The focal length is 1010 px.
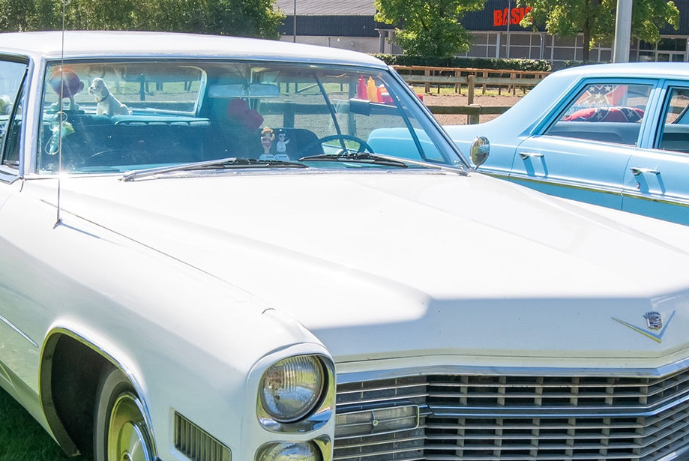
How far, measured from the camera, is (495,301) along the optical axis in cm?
247

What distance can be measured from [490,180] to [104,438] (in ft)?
6.20

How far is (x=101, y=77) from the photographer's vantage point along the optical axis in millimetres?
3695

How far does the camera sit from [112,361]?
2657mm

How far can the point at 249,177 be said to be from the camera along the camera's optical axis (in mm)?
3561

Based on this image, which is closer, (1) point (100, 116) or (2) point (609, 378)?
(2) point (609, 378)

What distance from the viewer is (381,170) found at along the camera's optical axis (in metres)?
3.91

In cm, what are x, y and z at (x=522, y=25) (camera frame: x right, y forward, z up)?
(759, 4289, 872)

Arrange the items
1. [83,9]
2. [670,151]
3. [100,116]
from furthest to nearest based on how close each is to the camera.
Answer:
[83,9] → [670,151] → [100,116]

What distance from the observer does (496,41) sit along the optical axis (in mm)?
54333

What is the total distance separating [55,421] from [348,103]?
1.78 metres

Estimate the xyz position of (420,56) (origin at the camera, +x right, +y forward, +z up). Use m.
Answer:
(3.56, 47.37, 8.14)

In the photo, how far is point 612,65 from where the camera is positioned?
267 inches

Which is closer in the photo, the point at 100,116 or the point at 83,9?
the point at 100,116

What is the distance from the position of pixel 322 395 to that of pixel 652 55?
47644 millimetres

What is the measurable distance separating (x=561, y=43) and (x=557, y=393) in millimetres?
51115

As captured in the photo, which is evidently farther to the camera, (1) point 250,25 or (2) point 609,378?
(1) point 250,25

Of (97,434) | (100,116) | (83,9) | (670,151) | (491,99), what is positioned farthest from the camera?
(83,9)

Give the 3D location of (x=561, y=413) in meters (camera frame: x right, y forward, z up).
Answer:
(0.54, 2.49, -0.46)

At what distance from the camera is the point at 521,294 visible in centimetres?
251

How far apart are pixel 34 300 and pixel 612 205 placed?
402cm

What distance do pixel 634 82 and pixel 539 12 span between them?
113 feet

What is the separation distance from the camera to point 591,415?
2.51 m
